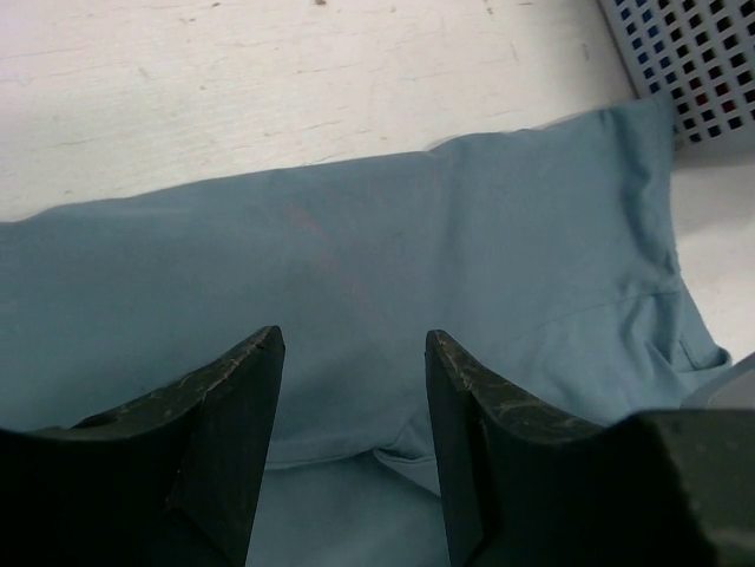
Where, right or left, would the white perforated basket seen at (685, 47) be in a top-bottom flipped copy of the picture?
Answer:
Right
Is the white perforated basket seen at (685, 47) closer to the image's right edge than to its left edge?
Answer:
Yes
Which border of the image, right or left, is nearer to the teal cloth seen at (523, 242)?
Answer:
Right
